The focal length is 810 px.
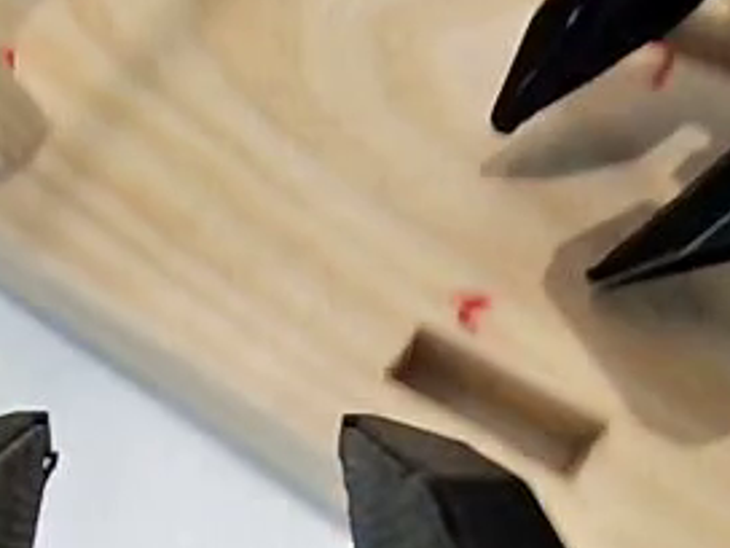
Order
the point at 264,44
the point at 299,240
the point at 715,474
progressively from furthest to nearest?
1. the point at 264,44
2. the point at 299,240
3. the point at 715,474

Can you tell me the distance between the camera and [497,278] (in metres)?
0.17

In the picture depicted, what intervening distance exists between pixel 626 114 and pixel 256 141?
75mm

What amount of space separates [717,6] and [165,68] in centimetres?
11.7

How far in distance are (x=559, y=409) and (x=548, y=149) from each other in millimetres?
57

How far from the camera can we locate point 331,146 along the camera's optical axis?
0.19 metres

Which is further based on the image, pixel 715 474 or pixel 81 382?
pixel 81 382

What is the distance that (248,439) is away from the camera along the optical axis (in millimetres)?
166

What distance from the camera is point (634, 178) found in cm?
17.7

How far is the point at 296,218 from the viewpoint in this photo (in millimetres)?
176

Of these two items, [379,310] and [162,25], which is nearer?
[379,310]

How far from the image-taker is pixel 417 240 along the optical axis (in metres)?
0.17

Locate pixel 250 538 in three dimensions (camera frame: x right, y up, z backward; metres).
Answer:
(-0.023, -0.054, -0.162)

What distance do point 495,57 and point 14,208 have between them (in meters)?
0.11

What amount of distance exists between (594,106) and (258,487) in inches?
4.10

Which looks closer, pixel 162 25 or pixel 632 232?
pixel 632 232

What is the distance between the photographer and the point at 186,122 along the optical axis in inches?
7.54

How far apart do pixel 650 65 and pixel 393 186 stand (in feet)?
0.19

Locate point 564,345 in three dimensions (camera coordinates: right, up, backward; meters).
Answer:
(0.035, -0.014, -0.158)

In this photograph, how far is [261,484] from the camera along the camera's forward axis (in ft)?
0.55

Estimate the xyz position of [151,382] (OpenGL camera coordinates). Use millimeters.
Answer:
(-48, -24, -178)

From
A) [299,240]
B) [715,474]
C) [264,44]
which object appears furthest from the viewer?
[264,44]

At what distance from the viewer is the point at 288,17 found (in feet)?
0.68
